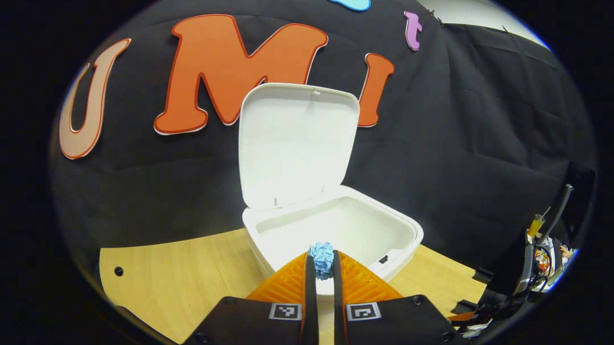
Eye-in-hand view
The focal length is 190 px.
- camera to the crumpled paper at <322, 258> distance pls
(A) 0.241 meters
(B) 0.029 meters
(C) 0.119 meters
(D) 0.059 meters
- (C)
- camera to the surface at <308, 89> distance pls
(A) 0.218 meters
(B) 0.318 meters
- (A)
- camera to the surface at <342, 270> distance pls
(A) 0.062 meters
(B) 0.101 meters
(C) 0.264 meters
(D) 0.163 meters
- (B)
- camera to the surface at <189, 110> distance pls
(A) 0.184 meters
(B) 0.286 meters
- (B)
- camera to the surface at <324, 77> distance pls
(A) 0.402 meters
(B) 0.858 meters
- (A)
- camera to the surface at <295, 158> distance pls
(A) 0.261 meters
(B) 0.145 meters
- (A)
